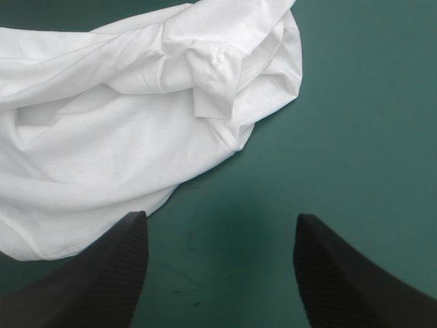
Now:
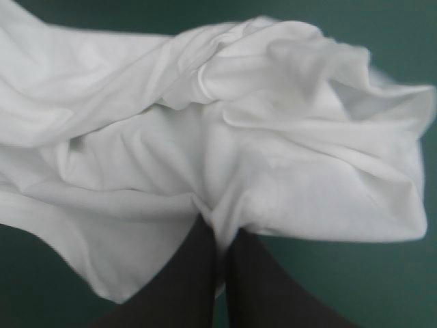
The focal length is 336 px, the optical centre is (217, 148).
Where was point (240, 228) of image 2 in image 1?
on the gripper
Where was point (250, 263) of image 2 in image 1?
on the gripper
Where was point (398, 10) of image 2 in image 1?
out of view
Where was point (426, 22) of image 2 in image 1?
out of view
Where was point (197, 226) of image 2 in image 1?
on the gripper
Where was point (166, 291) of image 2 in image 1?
on the gripper
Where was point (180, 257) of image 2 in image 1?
on the gripper
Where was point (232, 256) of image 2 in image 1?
on the gripper
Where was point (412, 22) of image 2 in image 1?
out of view
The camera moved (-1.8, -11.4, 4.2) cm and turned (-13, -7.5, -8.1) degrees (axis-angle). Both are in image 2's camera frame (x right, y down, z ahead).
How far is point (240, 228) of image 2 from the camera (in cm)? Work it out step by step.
Same point in image 1: it moves with the camera, so can't triangulate
Estimated depth ≈ 10.4 cm
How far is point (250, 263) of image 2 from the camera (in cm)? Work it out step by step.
Same point in image 1: it moves with the camera, so can't triangulate
Estimated depth ≈ 8.5 cm
